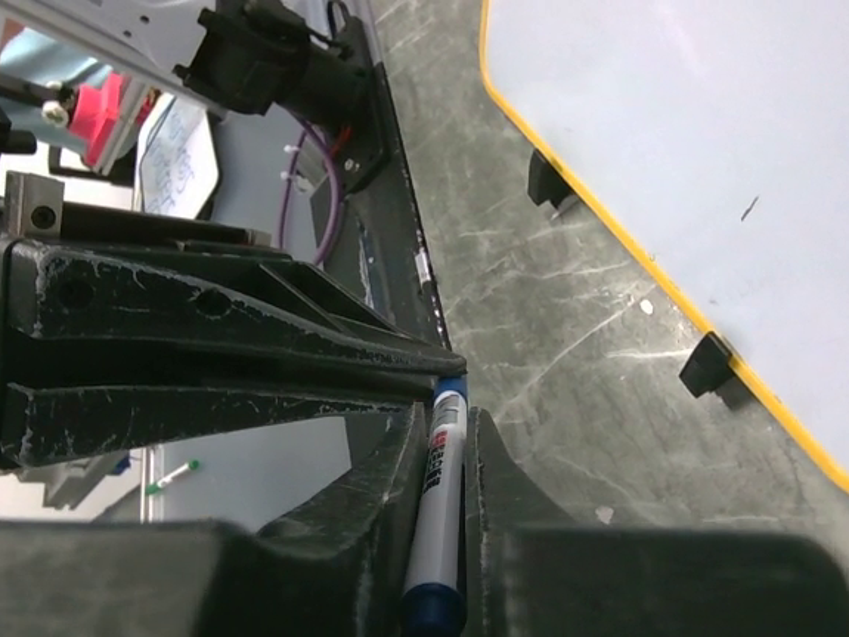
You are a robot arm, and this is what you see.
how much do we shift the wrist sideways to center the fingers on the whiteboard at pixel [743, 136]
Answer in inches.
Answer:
4.0 in to the right
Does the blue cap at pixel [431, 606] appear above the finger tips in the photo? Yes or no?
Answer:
No
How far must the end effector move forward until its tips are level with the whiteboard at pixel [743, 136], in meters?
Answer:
0.107 m
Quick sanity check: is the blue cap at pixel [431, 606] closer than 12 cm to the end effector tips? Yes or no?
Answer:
Yes
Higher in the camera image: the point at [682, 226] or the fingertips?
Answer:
The point at [682, 226]
